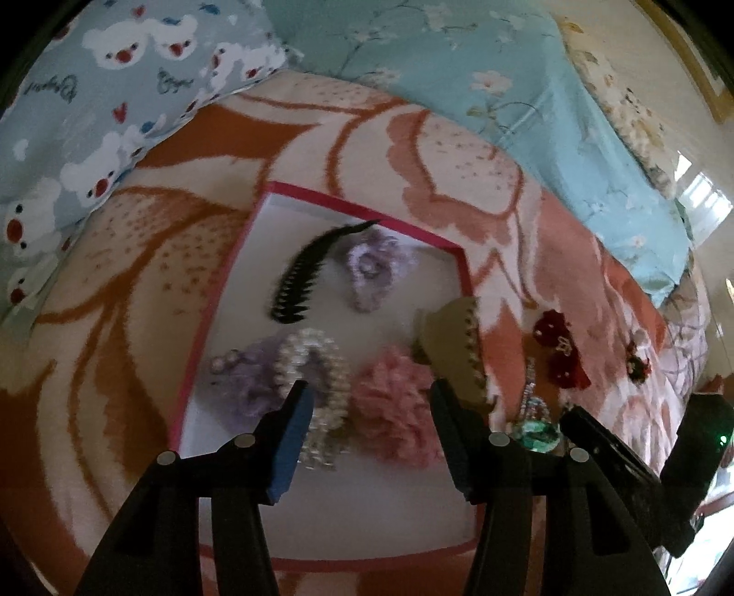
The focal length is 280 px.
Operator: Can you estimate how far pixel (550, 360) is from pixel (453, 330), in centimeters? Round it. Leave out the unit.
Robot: 22
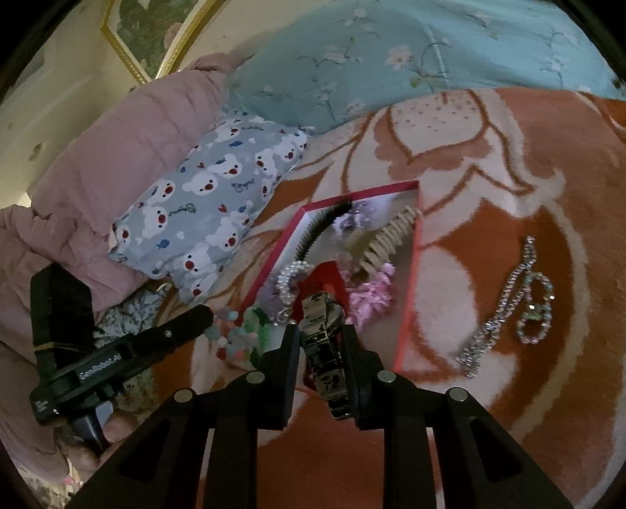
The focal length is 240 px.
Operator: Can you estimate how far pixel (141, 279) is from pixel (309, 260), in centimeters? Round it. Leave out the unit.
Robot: 45
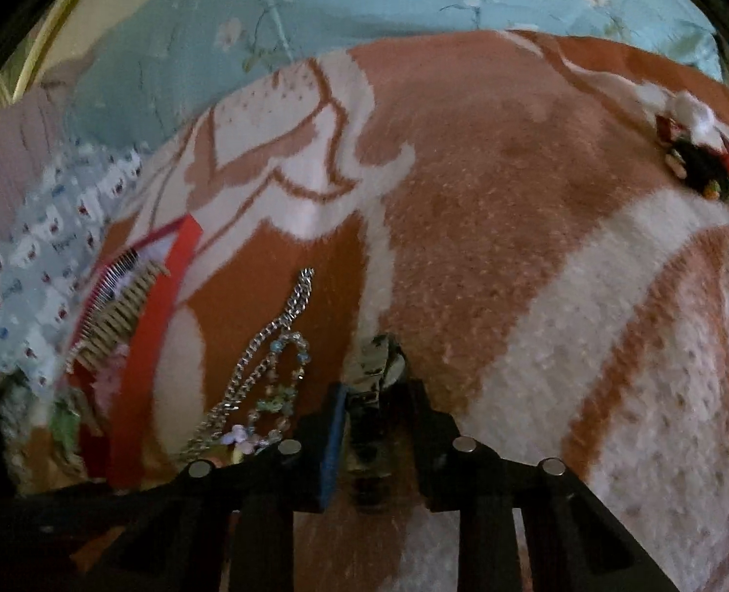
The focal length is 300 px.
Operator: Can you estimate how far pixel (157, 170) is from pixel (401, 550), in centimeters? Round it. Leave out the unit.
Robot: 62
